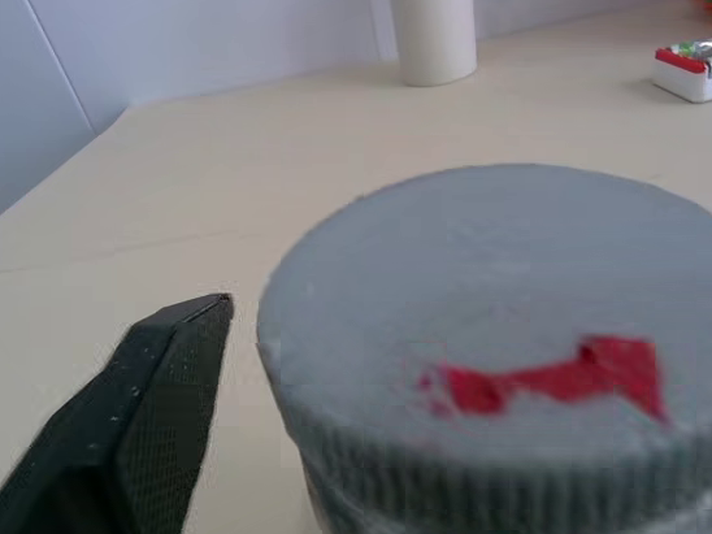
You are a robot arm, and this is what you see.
Prompt: Looking at this photo, what's the depth of the surface at (60, 24)? [millimetres] Just the number.
Response: 662

Prompt: Distance of the surface at (134, 390) from the lens? [millimetres] Just the number.
Response: 63

Prompt: What distance is the surface at (446, 234) from the camera at? [millimetres] Just the number.
Response: 63

Prompt: What depth does the camera see the surface at (46, 99) at? [millimetres] Just the number.
Response: 713

Prompt: Quick one: how much further out is the surface at (408, 47) than the surface at (508, 473)? [millimetres] Just the number.
Response: 452

Prompt: How far would I have to move to get from the surface at (134, 390) to the surface at (686, 46) in a straight line? [millimetres] Just the number.
Response: 416

Prompt: How far away from the viewer does the surface at (686, 46) sit? [millimetres] Just the number.
Response: 347

